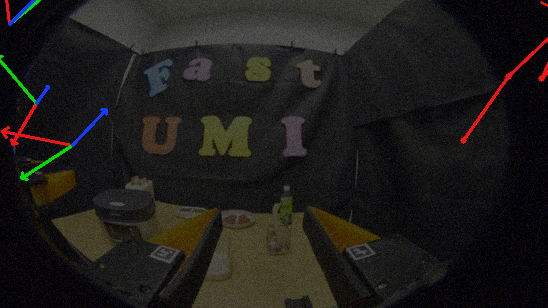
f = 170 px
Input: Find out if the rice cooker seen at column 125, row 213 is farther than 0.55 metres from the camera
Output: no
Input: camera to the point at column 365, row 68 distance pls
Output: roughly 0.90 metres
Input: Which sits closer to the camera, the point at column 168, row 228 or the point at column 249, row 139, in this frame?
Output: the point at column 168, row 228
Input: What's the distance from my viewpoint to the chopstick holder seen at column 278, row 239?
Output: roughly 0.48 metres
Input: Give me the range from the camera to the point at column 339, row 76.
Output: roughly 1.16 metres
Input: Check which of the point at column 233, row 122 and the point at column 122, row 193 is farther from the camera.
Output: the point at column 233, row 122
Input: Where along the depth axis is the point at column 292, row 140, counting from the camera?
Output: roughly 1.11 metres
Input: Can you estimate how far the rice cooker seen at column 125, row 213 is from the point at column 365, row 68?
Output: roughly 1.50 metres
